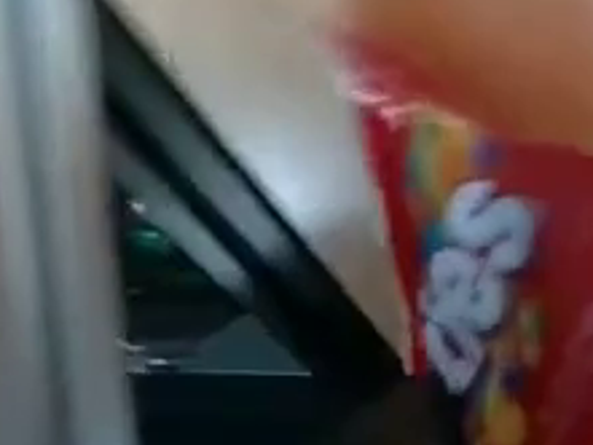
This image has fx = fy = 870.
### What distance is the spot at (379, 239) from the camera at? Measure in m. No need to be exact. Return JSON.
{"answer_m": 0.12}

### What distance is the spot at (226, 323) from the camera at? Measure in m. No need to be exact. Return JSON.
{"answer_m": 0.13}

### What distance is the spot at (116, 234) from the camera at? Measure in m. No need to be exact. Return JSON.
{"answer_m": 0.11}

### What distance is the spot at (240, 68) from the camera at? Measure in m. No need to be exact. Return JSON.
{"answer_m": 0.10}

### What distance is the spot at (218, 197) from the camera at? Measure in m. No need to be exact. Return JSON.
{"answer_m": 0.12}

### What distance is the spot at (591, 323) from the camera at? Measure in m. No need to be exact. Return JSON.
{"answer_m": 0.09}

